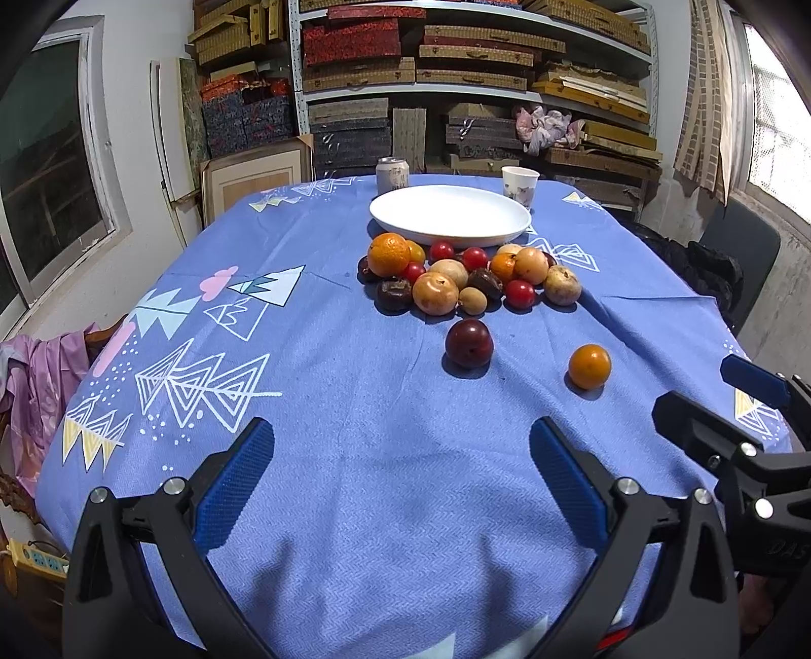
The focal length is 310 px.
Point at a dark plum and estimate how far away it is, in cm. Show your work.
Pixel: (470, 343)
Edge pixels: (469, 318), (469, 370)
Size in pixels = 370 - 318 = 52 px
True size ≈ 4.3 cm
Distance = focal length · true size / size in pixels = 310 · 4.3 / 52 = 25.6 cm
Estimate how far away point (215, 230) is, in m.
0.539
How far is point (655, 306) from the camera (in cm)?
30.5
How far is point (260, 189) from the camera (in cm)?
131.9
